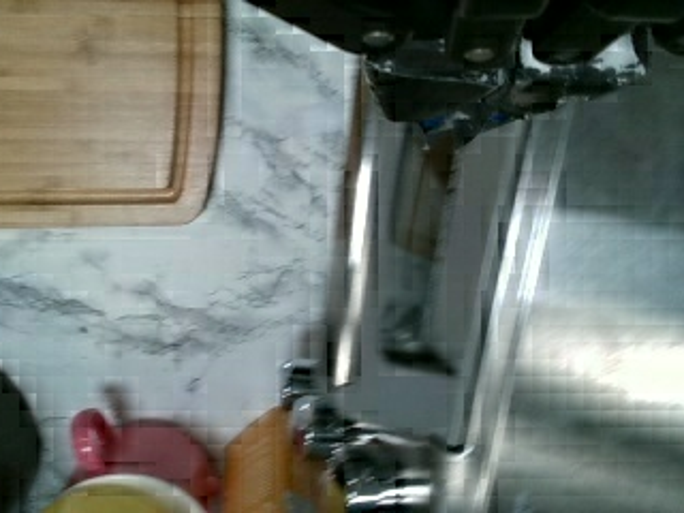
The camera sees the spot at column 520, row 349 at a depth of 25.6 cm.
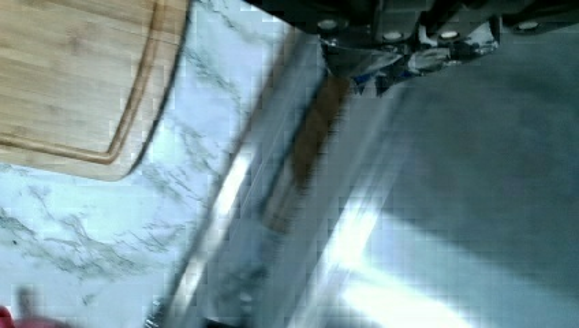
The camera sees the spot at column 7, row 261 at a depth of 37.6 cm.
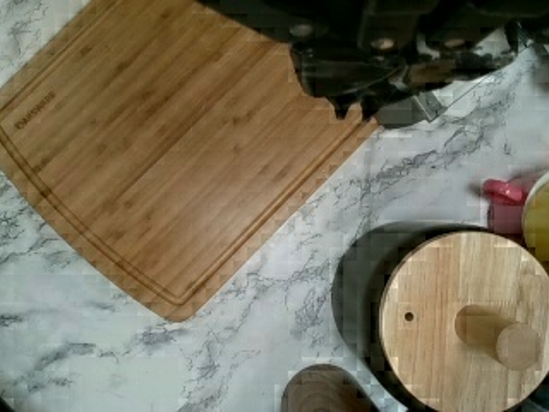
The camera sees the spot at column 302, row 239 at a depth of 56.1 cm.
